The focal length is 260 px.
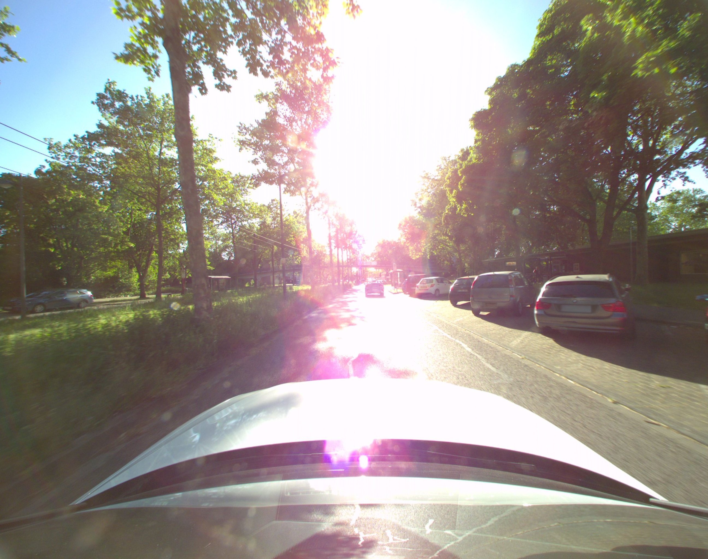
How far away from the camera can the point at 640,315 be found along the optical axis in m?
7.80

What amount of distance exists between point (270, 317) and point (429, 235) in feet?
108

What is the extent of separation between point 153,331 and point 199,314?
103 centimetres

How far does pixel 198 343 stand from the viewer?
450 cm

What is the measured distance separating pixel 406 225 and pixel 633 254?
25.6m

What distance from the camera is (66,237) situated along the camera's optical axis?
71.2ft

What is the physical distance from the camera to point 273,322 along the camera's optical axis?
322 inches

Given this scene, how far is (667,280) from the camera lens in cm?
2198

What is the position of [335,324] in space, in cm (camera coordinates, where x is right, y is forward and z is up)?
(-80, 912, -158)

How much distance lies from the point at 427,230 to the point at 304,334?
36.1m

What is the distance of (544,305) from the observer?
6.18 metres

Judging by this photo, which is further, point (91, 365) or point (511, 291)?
point (511, 291)

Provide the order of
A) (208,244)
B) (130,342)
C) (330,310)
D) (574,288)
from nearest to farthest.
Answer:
(130,342) → (574,288) → (330,310) → (208,244)

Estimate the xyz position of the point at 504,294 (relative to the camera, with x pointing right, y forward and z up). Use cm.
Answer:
(511, 930, -56)

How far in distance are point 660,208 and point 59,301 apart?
114 m

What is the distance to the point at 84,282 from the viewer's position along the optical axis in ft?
99.1

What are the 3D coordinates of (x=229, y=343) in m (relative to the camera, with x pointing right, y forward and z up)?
(-2.57, 5.27, -1.28)

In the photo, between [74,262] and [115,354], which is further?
[74,262]

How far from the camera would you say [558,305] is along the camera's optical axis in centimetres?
596

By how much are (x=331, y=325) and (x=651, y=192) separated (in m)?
23.8

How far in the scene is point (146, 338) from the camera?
4.61 metres

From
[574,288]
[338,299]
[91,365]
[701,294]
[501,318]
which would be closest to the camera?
[91,365]

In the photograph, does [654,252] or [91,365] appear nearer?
[91,365]
